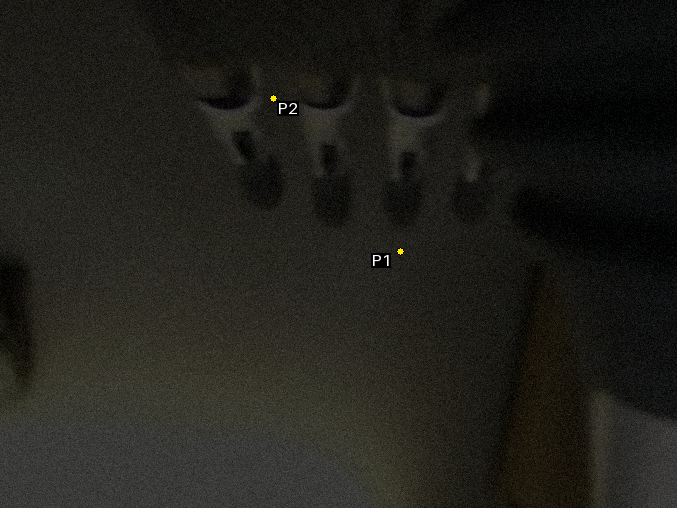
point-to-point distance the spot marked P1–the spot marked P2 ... 11.5 inches
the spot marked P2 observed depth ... 29.6 inches
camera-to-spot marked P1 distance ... 30.9 inches
